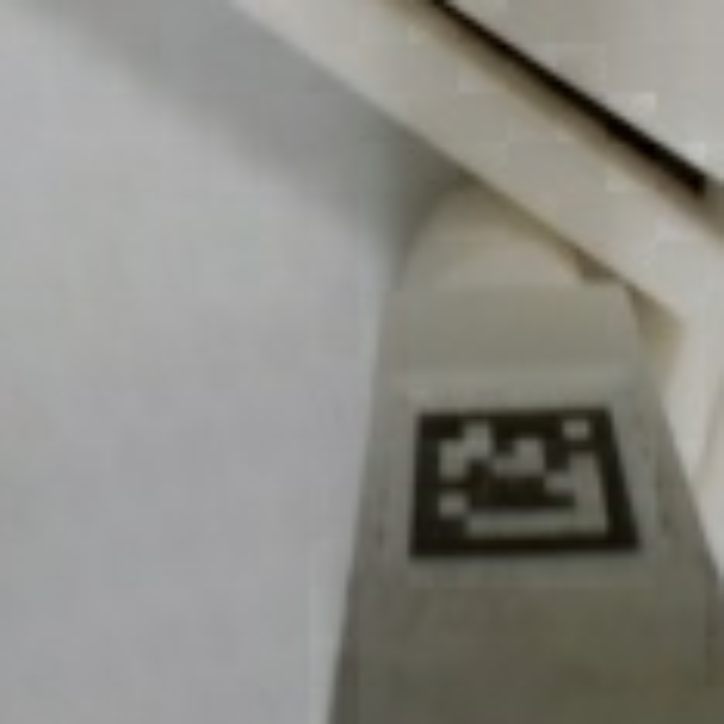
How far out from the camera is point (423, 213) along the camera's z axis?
0.15 metres

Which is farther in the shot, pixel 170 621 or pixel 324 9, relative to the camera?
pixel 170 621

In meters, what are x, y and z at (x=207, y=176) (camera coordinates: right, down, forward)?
(-0.024, -0.016, 0.154)

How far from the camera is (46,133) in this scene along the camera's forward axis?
15.4cm

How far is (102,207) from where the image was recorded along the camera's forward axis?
0.16 m

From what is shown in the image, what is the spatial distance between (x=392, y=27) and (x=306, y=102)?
31mm

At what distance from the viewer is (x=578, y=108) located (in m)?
0.13

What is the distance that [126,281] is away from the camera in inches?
6.20

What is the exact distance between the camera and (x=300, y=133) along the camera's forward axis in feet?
0.50

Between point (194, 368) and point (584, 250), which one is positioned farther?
point (194, 368)

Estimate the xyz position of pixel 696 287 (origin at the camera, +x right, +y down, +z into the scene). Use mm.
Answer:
(44, -6, 126)

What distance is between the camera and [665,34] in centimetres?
12.0

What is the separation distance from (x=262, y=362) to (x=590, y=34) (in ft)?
0.20

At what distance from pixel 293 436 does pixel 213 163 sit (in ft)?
0.09

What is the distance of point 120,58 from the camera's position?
15.2cm

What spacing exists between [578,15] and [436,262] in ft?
0.10

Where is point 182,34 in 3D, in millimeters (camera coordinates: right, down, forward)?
(-27, -28, 150)

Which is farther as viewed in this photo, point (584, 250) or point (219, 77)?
point (219, 77)

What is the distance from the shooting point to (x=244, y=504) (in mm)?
162

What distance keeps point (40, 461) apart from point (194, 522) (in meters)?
0.03
